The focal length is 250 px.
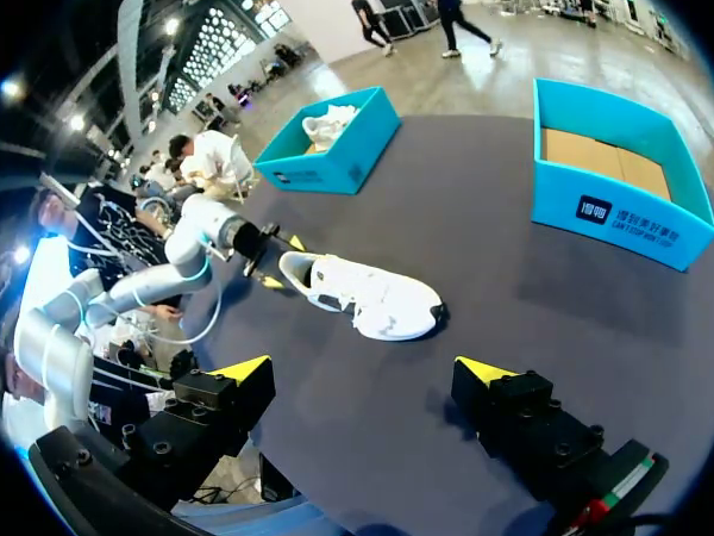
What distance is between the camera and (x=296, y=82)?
474.0 cm

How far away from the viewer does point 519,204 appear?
1.248ft

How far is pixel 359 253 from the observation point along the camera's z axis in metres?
0.518

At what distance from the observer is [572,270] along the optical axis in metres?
0.287

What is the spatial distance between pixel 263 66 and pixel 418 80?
6.221 m

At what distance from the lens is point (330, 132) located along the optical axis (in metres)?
0.685

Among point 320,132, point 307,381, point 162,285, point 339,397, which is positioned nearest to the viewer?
point 339,397

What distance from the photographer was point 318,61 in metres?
4.980

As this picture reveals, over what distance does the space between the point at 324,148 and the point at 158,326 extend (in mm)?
4056

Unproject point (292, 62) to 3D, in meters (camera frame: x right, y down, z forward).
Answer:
(-1.970, -6.062, 5.377)

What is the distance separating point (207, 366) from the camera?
628 mm

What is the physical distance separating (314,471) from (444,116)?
0.905m

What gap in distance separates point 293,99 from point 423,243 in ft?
16.659

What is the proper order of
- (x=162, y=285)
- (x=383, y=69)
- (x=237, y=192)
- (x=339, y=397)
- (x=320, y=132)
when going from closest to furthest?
(x=339, y=397)
(x=162, y=285)
(x=320, y=132)
(x=237, y=192)
(x=383, y=69)

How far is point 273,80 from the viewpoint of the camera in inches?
227.79

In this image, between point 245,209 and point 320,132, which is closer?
point 320,132

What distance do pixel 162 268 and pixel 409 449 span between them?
2.283ft

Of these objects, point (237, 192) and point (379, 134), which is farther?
point (237, 192)

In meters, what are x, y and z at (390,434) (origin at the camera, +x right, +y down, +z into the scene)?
(0.051, 0.259, 0.327)

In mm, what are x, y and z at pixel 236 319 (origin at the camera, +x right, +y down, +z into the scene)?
(-341, 145, 638)

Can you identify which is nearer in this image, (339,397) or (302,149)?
(339,397)

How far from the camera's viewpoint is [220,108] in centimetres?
542.6

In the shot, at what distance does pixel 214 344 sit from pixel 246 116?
693.9 centimetres
